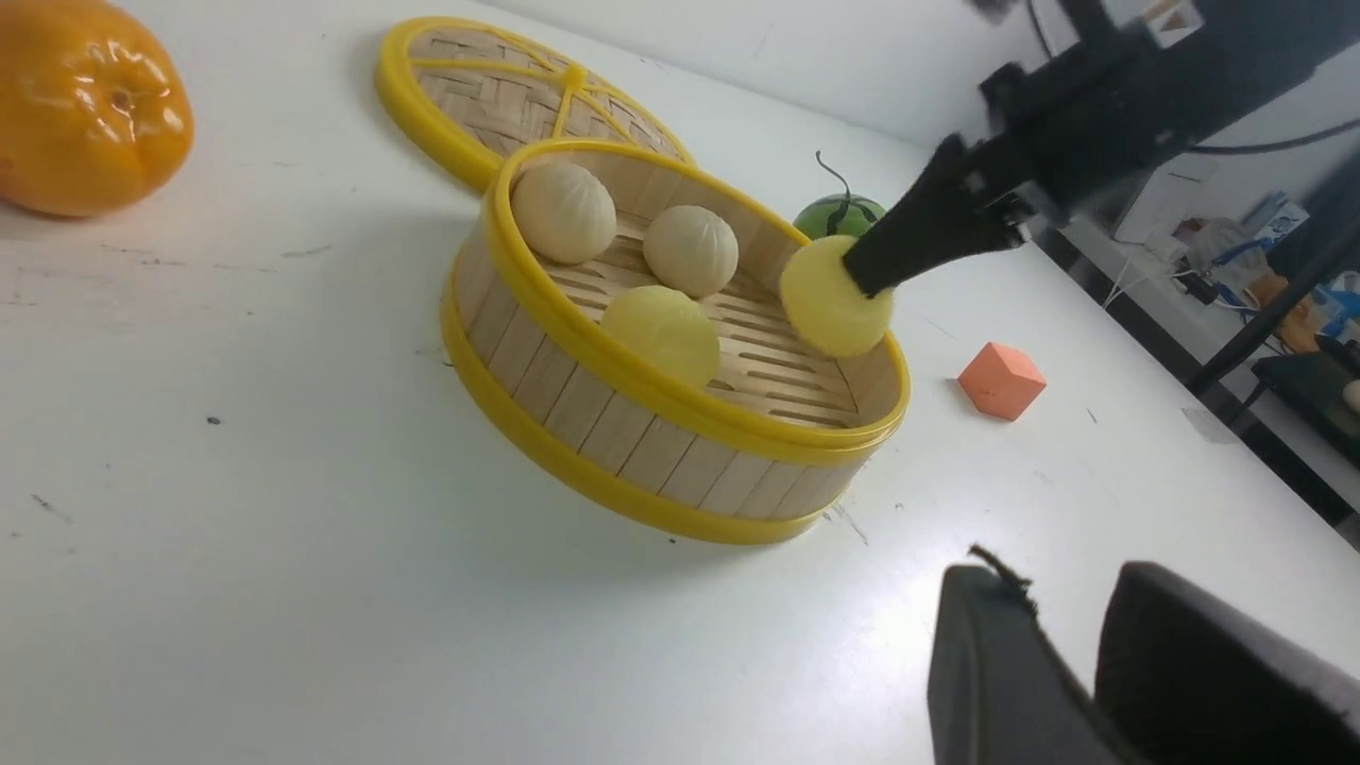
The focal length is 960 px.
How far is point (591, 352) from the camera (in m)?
0.361
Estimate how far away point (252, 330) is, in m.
0.367
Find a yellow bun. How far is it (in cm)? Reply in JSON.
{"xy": [837, 320], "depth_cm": 44.6}
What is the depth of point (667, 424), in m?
0.366
